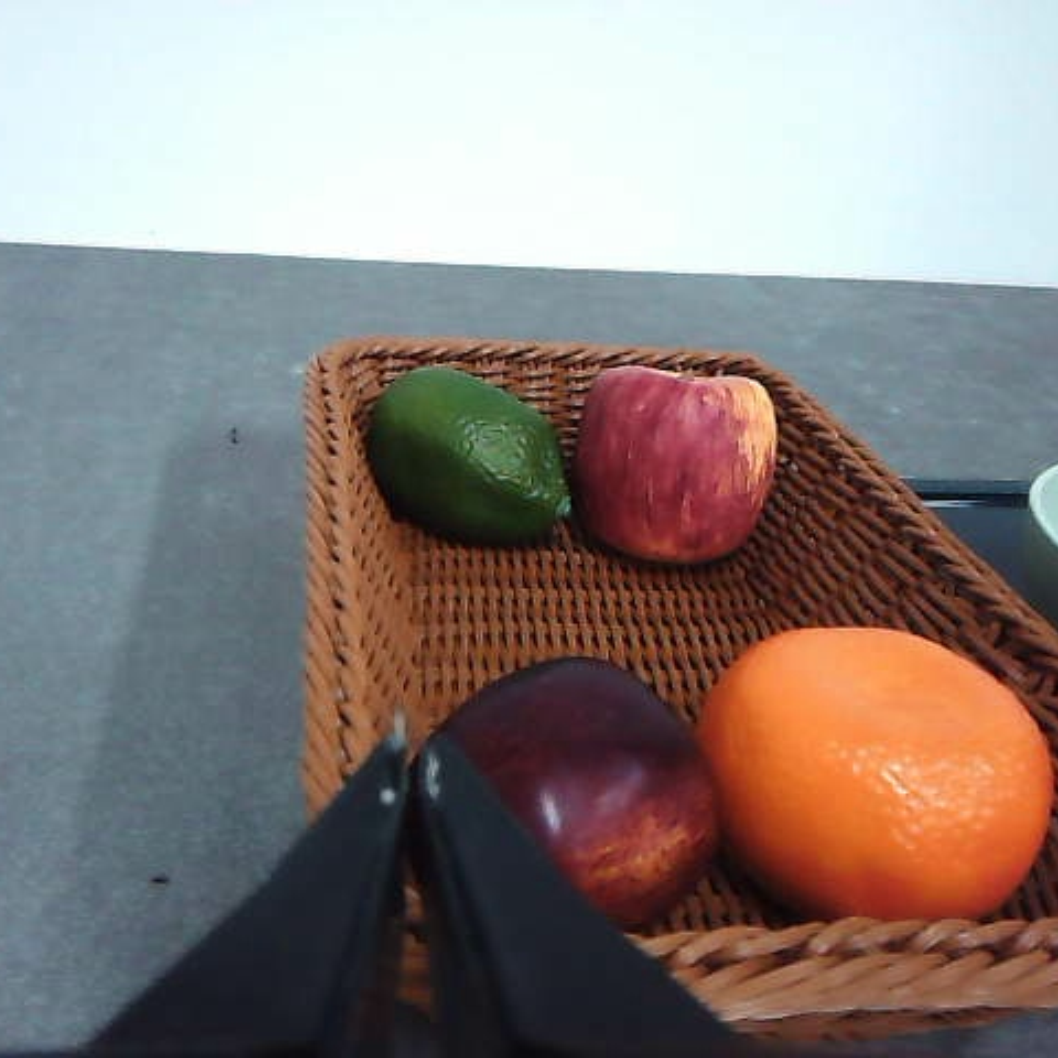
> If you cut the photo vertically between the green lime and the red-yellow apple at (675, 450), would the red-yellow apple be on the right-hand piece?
yes
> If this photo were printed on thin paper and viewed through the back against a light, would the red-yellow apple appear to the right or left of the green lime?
left
